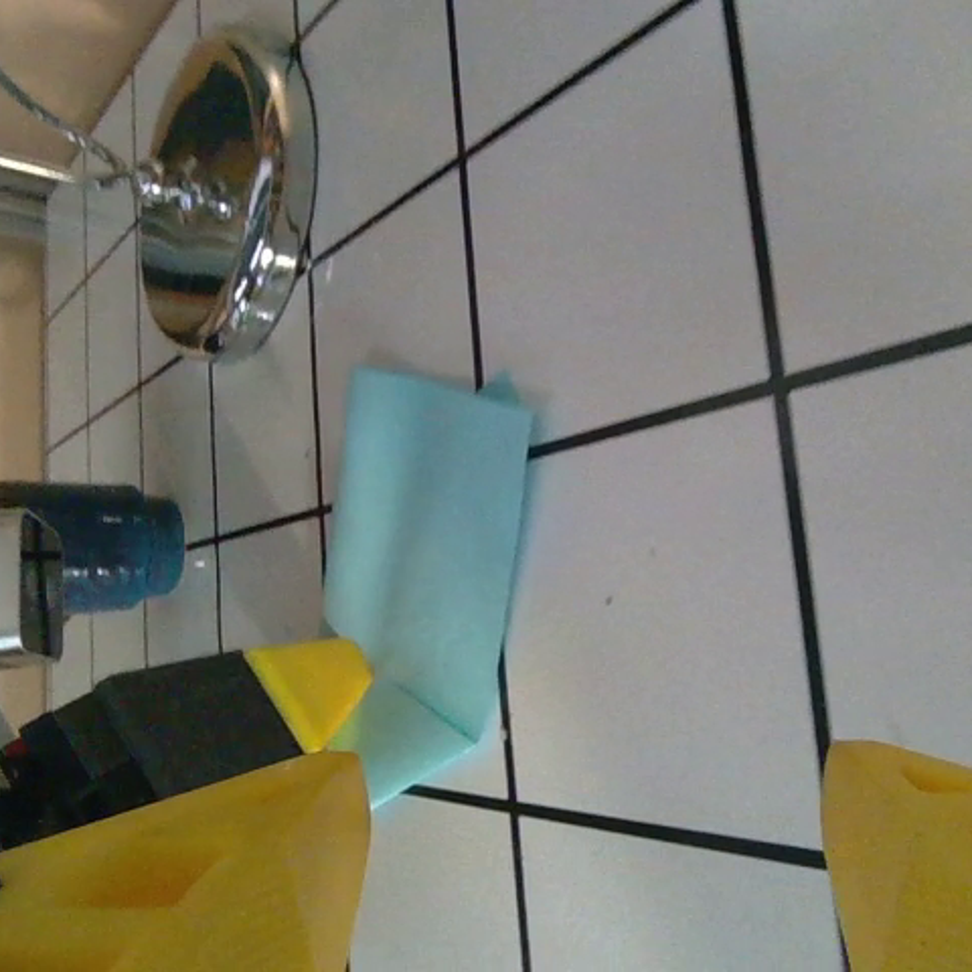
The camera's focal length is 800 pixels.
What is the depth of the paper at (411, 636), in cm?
25.4
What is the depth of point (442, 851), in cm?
25.2
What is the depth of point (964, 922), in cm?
6.1
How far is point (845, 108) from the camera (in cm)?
16.6
